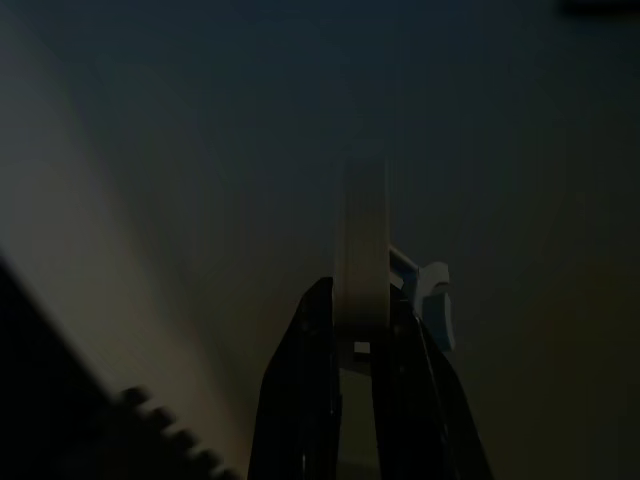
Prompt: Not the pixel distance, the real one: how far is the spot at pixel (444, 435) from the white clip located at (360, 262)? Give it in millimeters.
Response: 36 mm

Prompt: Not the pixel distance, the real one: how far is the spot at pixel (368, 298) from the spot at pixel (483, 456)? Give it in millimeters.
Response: 34 mm

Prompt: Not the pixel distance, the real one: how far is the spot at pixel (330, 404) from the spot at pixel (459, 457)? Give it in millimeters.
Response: 22 mm

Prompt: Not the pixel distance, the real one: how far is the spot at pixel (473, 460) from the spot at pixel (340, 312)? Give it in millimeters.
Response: 35 mm

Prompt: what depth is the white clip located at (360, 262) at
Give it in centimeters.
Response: 8.6 cm

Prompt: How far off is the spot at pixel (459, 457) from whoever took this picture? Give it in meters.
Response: 0.063 m

